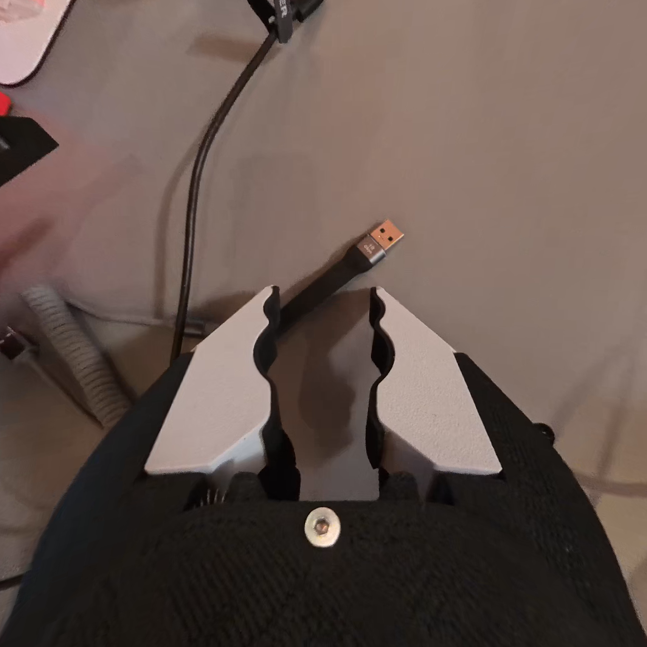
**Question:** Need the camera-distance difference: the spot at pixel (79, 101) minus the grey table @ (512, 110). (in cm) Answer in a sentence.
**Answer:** The additional distance from the camera to the spot at pixel (79, 101), beyond the grey table @ (512, 110), is 7.6 centimeters.

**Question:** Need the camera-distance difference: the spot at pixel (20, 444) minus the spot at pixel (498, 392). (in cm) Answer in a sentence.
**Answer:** The additional distance from the camera to the spot at pixel (20, 444), beyond the spot at pixel (498, 392), is 12.9 centimeters.

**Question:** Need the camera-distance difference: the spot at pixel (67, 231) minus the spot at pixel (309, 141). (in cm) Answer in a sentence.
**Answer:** The additional distance from the camera to the spot at pixel (67, 231), beyond the spot at pixel (309, 141), is 4.3 centimeters.

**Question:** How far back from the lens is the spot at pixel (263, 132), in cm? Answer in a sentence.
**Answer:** Measured from the camera, the spot at pixel (263, 132) is 17.9 centimeters away.

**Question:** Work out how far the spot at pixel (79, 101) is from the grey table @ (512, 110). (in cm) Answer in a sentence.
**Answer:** From the spot at pixel (79, 101) to the grey table @ (512, 110) it is 28.7 centimeters.

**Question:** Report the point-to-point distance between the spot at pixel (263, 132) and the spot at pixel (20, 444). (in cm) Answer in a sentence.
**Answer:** The direct distance between the spot at pixel (263, 132) and the spot at pixel (20, 444) works out to 26.0 centimeters.

